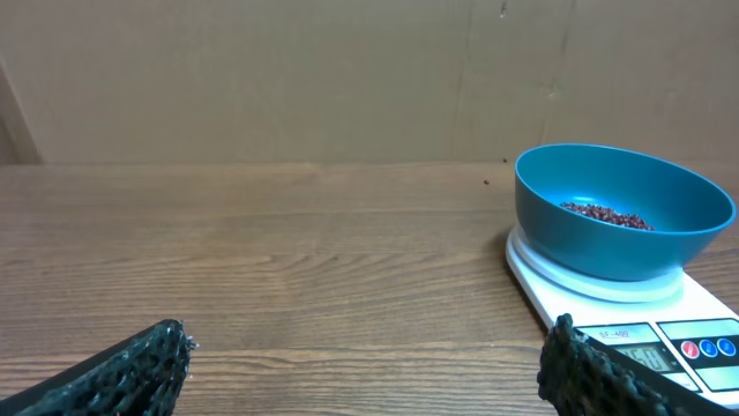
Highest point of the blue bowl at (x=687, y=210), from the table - 10.1 cm
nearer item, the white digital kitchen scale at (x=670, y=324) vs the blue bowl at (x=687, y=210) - The white digital kitchen scale
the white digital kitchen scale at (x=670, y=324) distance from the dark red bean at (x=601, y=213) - 12.6 cm
